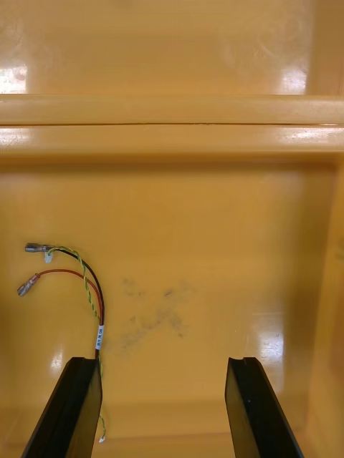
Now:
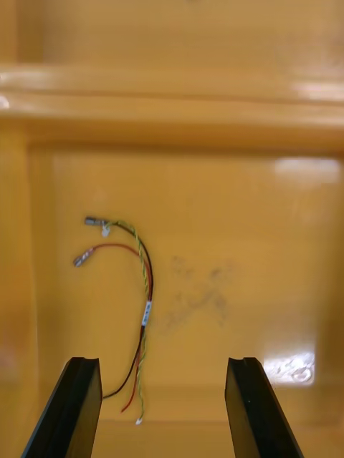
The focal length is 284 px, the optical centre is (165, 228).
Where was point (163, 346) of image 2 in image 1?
[121, 368]
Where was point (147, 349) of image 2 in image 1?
[105, 371]
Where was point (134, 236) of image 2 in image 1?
[78, 260]
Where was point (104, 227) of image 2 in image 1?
[46, 253]
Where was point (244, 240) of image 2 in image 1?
[198, 258]
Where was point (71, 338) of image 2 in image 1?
[24, 366]
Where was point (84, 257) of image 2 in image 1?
[28, 285]
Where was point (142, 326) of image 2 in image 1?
[97, 350]
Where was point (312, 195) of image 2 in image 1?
[268, 208]
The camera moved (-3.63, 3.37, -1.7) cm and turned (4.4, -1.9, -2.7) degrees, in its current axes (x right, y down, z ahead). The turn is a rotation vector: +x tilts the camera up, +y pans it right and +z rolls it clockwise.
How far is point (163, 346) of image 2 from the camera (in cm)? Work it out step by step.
Same point in image 1: (121, 368)
Lens distortion: small
Without the rotation = (121, 368) rotated by (-4.4, 1.9, 2.7) degrees = (122, 393)
Disparity in y = 393 - 346 = 47 px
Pixels from centre = 393 - 228 = 165 px
Depth = (focal length · move down - pixels from centre · move ahead) / disparity = (284 · 3.37 - 165 · (-1.7)) / 47 = (957.08 - (-280.5)) / 47 = 1237.58 / 47 = 26.3 cm
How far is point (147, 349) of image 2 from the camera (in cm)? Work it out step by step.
Same point in image 1: (105, 371)
Lens distortion: small
Without the rotation = (105, 371) rotated by (-4.4, 1.9, 2.7) degrees = (105, 395)
Disparity in y = 395 - 349 = 46 px
Pixels from centre = 395 - 228 = 167 px
Depth = (focal length · move down - pixels from centre · move ahead) / disparity = (284 · 3.37 - 167 · (-1.7)) / 46 = (957.08 - (-283.9)) / 46 = 1240.98 / 46 = 27.0 cm
